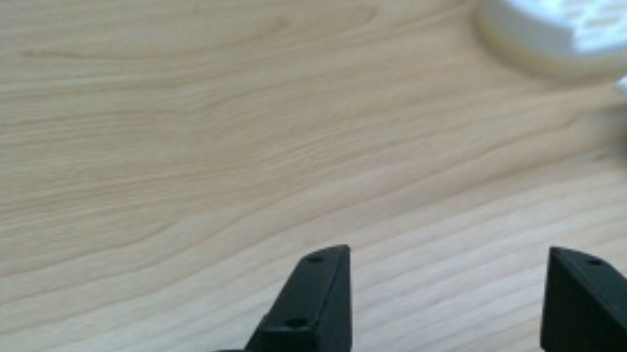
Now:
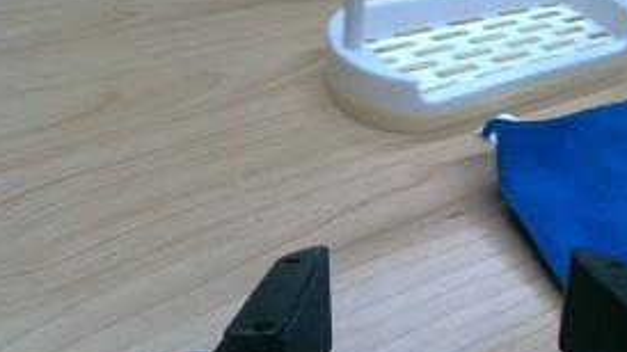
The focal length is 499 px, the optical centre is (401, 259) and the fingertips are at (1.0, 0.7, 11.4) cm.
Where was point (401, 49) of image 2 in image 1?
out of view
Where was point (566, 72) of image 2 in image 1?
out of view
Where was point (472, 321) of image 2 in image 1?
[621, 252]
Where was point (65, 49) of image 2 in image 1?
out of view
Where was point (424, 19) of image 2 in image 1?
out of view
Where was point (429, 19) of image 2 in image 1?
out of view
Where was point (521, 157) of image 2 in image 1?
out of view
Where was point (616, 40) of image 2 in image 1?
out of view
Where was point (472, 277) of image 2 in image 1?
[620, 214]
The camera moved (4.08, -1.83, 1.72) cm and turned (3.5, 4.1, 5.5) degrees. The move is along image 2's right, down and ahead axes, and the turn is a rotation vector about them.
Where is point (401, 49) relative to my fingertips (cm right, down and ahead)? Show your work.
Match in image 1: out of view, so can't triangulate
Depth by eye ≈ 22.7 cm
Right of the camera = (x - centre x) × depth / focal length = (401 - 401) × 22.7 / 499 = 0.0 cm
Down from the camera = (y - centre y) × depth / focal length = (49 - 259) × 22.7 / 499 = -9.6 cm
From the fingertips = (right, down, depth) - fingertips = (0.0, -9.6, 22.7) - (1.0, 0.7, 11.4) = (-1.0, -10.3, 11.3) cm
Between the fingers? no
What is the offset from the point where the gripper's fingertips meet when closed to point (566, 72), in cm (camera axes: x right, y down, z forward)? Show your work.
Match in image 1: out of view, so can't triangulate
Depth by eye ≈ 23.3 cm
Right of the camera = (x - centre x) × depth / focal length = (566 - 401) × 23.3 / 499 = 7.7 cm
Down from the camera = (y - centre y) × depth / focal length = (72 - 259) × 23.3 / 499 = -8.7 cm
From the fingertips = (right, down, depth) - fingertips = (7.7, -8.7, 23.3) - (1.0, 0.7, 11.4) = (6.7, -9.4, 11.9) cm
Between the fingers? no
